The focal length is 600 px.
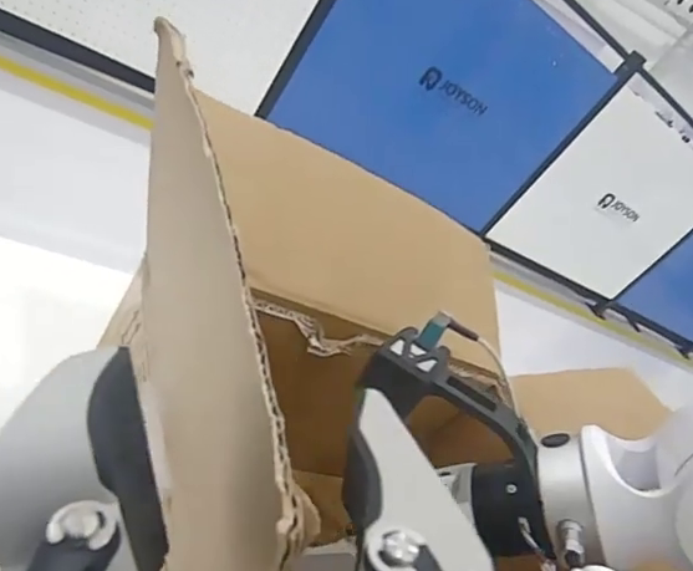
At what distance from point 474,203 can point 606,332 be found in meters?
1.335

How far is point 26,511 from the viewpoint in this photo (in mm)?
83

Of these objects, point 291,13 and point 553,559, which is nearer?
point 553,559

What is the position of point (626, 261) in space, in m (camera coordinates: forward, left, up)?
(3.810, -1.603, 0.112)

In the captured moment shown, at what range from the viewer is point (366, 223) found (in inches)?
17.01

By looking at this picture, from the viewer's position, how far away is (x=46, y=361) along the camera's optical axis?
411 millimetres

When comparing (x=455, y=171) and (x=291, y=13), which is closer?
(x=291, y=13)

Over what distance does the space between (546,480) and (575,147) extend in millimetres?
3091

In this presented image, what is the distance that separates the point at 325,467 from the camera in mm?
487

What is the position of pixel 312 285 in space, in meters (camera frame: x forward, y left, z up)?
(0.376, 0.021, -0.001)

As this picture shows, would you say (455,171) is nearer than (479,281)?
No

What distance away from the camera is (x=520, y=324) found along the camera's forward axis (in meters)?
3.045

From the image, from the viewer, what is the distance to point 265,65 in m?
2.429

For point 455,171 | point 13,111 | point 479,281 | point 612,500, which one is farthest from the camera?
point 455,171

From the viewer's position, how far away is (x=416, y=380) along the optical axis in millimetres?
314

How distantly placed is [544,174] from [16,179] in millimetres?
2459

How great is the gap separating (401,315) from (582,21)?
2.695 m

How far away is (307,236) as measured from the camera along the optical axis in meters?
0.388

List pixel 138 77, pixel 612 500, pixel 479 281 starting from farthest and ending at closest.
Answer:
1. pixel 138 77
2. pixel 479 281
3. pixel 612 500

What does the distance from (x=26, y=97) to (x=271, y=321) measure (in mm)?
1962

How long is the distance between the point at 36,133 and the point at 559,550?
1.952 meters

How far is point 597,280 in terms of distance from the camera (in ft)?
12.645

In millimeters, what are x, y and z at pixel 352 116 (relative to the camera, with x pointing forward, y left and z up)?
(2701, -14, 694)
